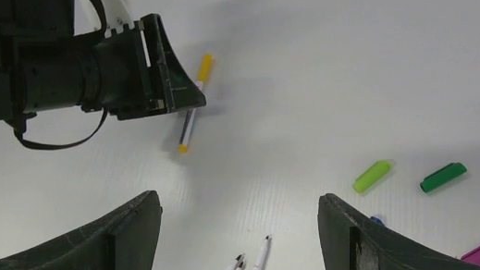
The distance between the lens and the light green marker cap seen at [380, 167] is 14 inches.
